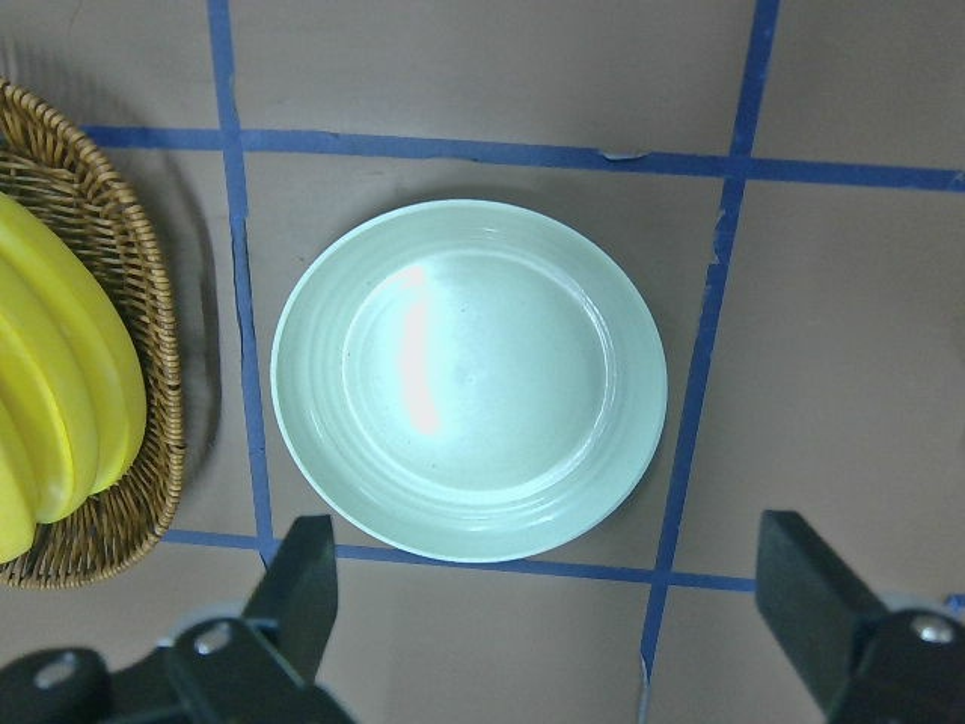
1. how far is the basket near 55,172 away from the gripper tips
31.1 cm
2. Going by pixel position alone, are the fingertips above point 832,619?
yes
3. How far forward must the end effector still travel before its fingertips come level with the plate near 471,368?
20.7 cm
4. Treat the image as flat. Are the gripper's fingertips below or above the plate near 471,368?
below
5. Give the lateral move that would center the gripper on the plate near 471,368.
left 2.8 cm
